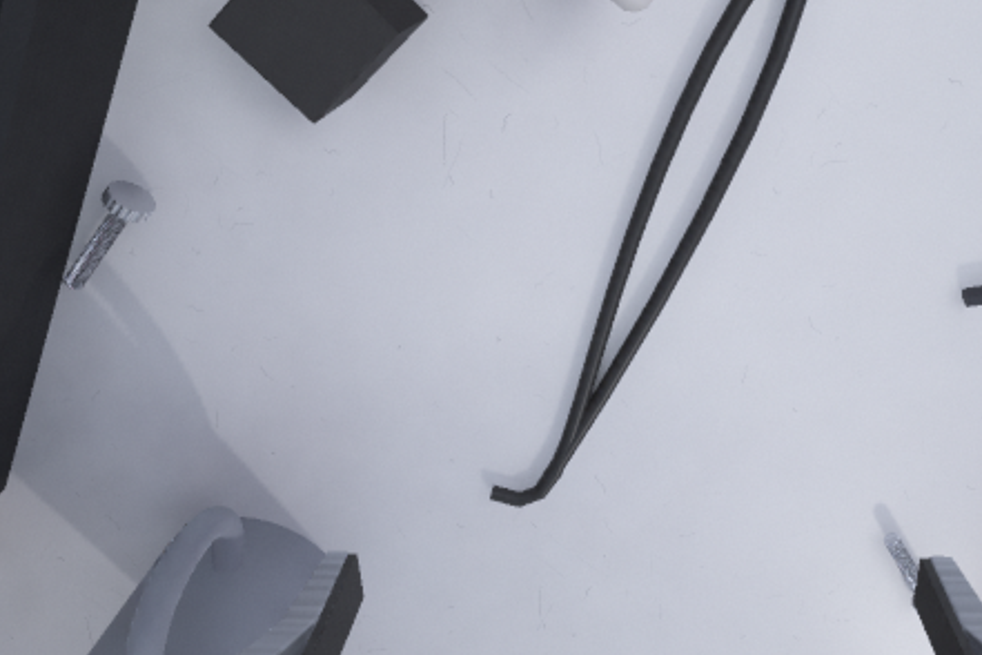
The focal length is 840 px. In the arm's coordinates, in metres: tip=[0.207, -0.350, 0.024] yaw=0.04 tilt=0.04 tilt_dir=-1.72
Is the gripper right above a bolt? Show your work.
Bolt: pixel (902, 560)
Where the gripper would land: (637, 290)
Error right in the picture: about 0.096 m
Error up in the picture: about -0.103 m
Picture right, in the arm's axes = (cos(yaw), sin(yaw)) = (cos(0.04), sin(0.04)) = (0.999, 0.040)
Picture up, in the arm's axes = (-sin(yaw), cos(yaw)) = (-0.040, 0.999)
Move = error right * picture right + error up * picture up = 0.096 * (0.999, 0.040) + (-0.103) * (-0.040, 0.999) = (0.100, -0.099) m
New position = tip + move = (0.207, -0.350) + (0.100, -0.099) = (0.307, -0.449) m
Length of the move = sqrt(0.100^2 + (-0.099)^2) = 0.141 m
Lined up (within 0.02 m)? 0.141 >= 0.02, so no
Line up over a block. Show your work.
Block: pixel (317, 18)
Where the gripper would land: (637, 290)
Error right in the picture: about -0.079 m
Error up in the picture: about 0.090 m
Picture right, in the arm's axes = (cos(yaw), sin(yaw)) = (cos(0.04), sin(0.04)) = (0.999, 0.040)
Picture up, in the arm's axes = (-sin(yaw), cos(yaw)) = (-0.040, 0.999)
Move = error right * picture right + error up * picture up = -0.079 * (0.999, 0.040) + 0.090 * (-0.040, 0.999) = (-0.083, 0.087) m
New position = tip + move = (0.207, -0.350) + (-0.083, 0.087) = (0.124, -0.263) m
Length of the move = sqrt((-0.083)^2 + 0.087^2) = 0.120 m
Lined up before the move (within 0.02 m)? 0.120 >= 0.02, so no
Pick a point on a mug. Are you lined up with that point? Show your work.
Mug: pixel (197, 644)
Where the gripper would land: (637, 290)
Error right in the picture: about -0.138 m
Error up in the picture: about -0.097 m
Picture right, in the arm's axes = (cos(yaw), sin(yaw)) = (cos(0.04), sin(0.04)) = (0.999, 0.040)
Picture up, in the arm's axes = (-sin(yaw), cos(yaw)) = (-0.040, 0.999)
Move = error right * picture right + error up * picture up = -0.138 * (0.999, 0.040) + (-0.097) * (-0.040, 0.999) = (-0.134, -0.102) m
New position = tip + move = (0.207, -0.350) + (-0.134, -0.102) = (0.073, -0.452) m
Length of the move = sqrt((-0.134)^2 + (-0.102)^2) = 0.168 m
Lined up (within 0.02 m)? 0.168 >= 0.02, so no
